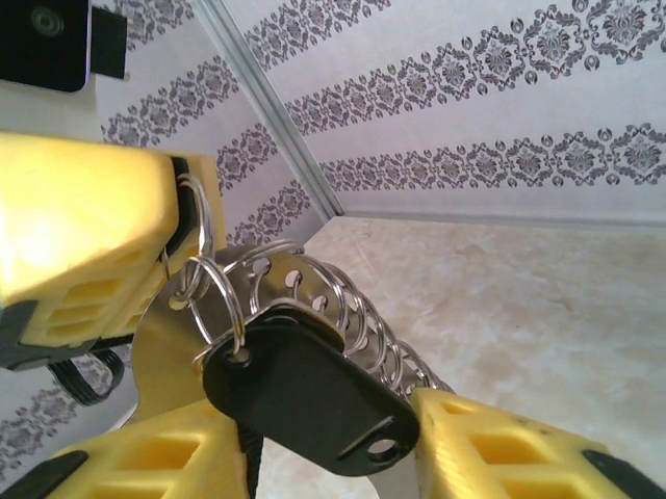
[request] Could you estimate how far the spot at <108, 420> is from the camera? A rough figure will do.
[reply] Along the camera's viewing axis, the spot at <108, 420> is 68 centimetres out.
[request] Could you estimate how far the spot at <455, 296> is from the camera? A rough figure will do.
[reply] Along the camera's viewing axis, the spot at <455, 296> is 49 centimetres out.
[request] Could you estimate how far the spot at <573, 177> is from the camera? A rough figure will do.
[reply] Along the camera's viewing axis, the spot at <573, 177> is 48 centimetres out.
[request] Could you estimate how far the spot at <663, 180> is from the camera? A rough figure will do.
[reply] Along the camera's viewing axis, the spot at <663, 180> is 42 centimetres out.
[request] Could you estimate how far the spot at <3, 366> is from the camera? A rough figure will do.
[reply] Along the camera's viewing axis, the spot at <3, 366> is 10 centimetres out.
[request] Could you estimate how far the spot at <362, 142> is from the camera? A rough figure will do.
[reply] Along the camera's viewing axis, the spot at <362, 142> is 70 centimetres out.
